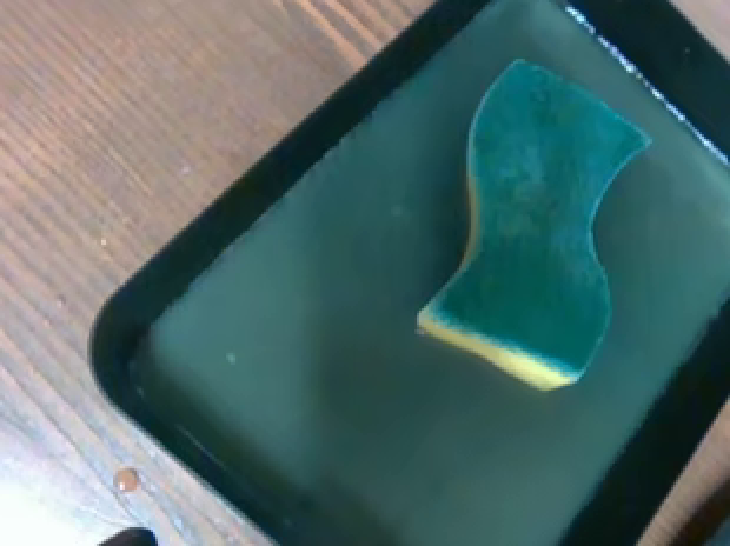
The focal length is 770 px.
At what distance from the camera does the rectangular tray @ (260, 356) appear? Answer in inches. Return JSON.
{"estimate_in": 10.9}
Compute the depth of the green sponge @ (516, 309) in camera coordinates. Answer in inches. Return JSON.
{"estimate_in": 11.2}
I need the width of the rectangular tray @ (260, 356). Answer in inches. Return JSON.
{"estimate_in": 7.4}
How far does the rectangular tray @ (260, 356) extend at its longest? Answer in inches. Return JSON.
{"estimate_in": 10.5}
